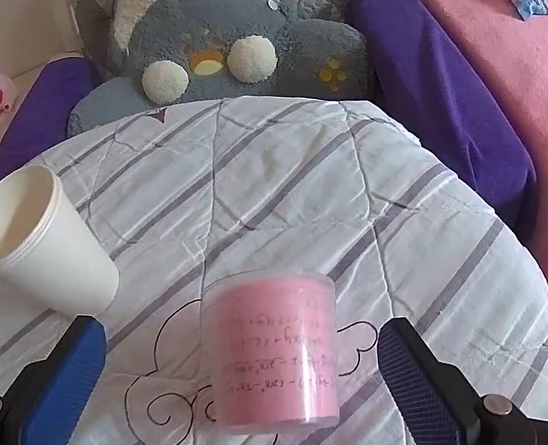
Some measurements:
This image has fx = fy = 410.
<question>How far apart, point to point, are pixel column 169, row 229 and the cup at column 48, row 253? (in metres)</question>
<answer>0.101</answer>
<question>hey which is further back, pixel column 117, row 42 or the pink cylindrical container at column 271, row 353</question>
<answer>pixel column 117, row 42</answer>
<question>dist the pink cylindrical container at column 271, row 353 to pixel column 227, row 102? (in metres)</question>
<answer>0.258</answer>
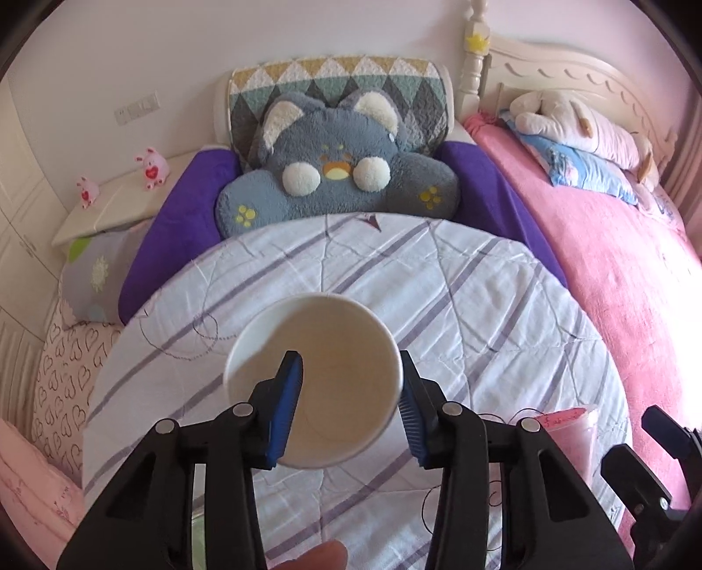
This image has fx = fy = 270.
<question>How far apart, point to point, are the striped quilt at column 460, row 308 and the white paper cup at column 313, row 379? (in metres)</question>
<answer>0.146</answer>
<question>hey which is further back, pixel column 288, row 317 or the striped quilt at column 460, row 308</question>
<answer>striped quilt at column 460, row 308</answer>
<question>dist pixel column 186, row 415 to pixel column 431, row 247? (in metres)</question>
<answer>0.262</answer>
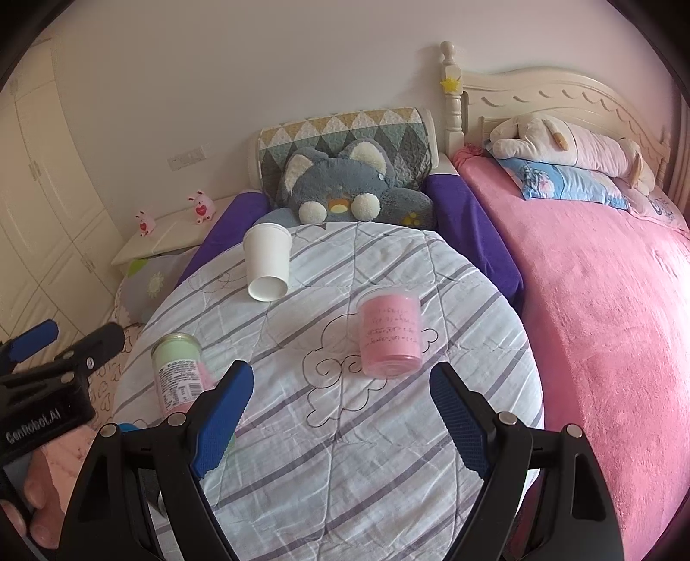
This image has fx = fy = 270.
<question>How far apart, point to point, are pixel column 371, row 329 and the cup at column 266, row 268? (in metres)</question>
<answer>0.162</answer>
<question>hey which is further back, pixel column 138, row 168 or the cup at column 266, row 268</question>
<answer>pixel column 138, row 168</answer>
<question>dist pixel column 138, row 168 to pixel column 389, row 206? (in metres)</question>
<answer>1.505</answer>
